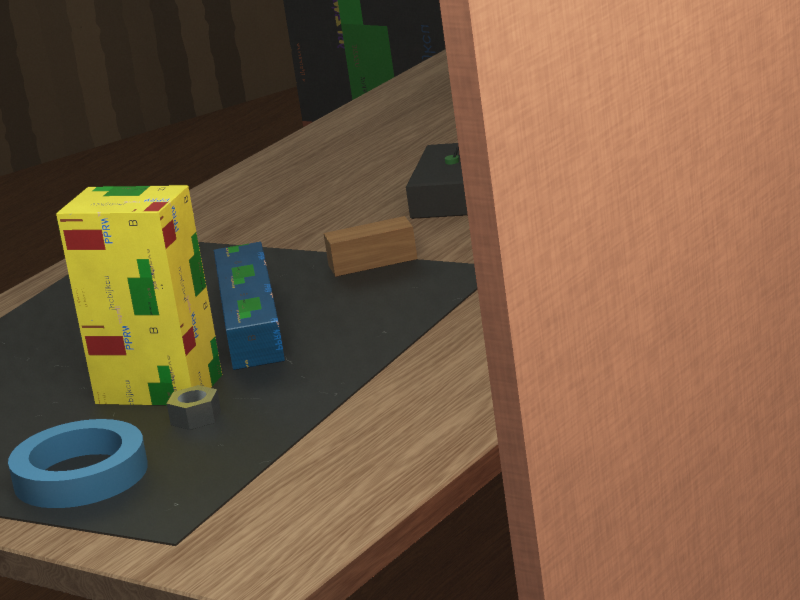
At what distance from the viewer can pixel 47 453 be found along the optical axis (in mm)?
1871

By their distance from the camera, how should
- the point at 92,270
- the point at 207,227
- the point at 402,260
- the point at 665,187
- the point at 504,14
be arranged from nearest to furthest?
the point at 504,14, the point at 665,187, the point at 92,270, the point at 402,260, the point at 207,227

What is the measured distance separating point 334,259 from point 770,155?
64.6cm

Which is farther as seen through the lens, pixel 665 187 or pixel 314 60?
pixel 314 60

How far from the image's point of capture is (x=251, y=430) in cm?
188.7

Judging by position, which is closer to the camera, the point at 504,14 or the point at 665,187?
the point at 504,14

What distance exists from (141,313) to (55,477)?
0.19m

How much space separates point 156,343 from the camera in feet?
6.34

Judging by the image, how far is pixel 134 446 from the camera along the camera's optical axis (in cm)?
183.2

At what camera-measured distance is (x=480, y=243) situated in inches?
53.16

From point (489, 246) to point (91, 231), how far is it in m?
0.64

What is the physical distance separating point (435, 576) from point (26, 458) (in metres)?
1.50

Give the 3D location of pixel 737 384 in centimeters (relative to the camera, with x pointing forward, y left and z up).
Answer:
(161.8, -23.9, -6.0)

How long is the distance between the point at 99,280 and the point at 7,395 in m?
0.17

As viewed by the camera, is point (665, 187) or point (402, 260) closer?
point (665, 187)

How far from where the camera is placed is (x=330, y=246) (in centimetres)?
216.8

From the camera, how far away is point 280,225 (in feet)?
7.67

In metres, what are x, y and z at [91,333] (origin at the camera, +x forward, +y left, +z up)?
(1.949, 0.263, -0.029)

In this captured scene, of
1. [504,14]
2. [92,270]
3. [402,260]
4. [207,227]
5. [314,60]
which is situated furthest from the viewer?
[314,60]

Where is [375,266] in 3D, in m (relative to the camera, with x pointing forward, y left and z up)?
(2.185, 0.023, 0.032)

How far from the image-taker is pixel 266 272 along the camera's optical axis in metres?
2.10

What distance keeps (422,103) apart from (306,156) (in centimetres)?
19.0

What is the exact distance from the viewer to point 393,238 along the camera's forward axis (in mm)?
2179
